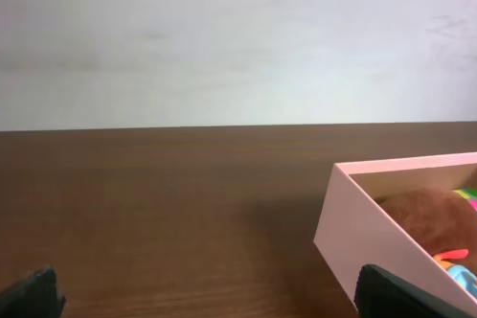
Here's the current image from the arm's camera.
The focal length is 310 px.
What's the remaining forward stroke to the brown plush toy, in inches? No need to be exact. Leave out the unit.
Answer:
6
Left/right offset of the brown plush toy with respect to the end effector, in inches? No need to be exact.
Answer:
right by 8
